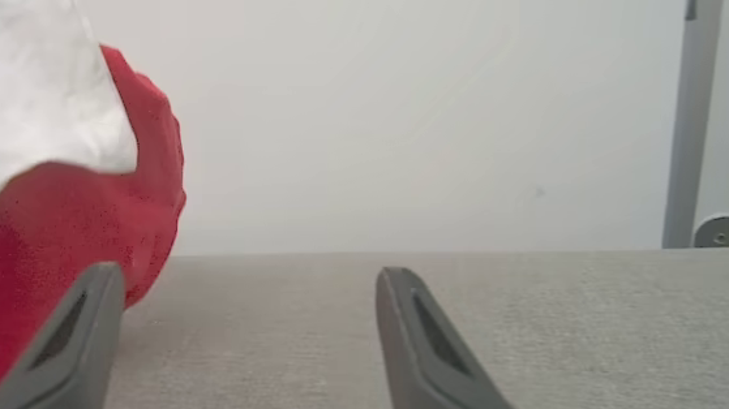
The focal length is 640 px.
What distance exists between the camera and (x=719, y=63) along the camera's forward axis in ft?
1.833

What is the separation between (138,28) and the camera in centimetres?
55.3

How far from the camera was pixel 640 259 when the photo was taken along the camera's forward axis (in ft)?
1.299

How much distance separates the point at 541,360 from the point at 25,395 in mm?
273

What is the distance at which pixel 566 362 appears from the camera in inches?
12.36

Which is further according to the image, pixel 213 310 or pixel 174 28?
pixel 174 28

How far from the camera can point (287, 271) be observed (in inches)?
16.12

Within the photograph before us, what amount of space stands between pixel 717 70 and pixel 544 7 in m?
0.146

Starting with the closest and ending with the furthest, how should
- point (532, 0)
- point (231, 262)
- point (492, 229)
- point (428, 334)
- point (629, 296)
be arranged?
point (428, 334) < point (629, 296) < point (231, 262) < point (532, 0) < point (492, 229)

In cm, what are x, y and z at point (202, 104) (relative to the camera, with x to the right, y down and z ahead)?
(-14.9, -9.3, 58.3)

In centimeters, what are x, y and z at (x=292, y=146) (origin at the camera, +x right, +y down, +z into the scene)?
(-6.7, -5.4, 59.8)

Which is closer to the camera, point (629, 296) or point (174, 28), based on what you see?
point (629, 296)

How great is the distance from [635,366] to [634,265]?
0.095m

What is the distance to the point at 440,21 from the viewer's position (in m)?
0.545

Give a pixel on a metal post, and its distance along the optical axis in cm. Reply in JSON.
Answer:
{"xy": [694, 5], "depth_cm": 53.5}

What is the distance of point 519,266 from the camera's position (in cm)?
39.9

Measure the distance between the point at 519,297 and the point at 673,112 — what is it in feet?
0.952

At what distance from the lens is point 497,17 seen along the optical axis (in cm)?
54.2
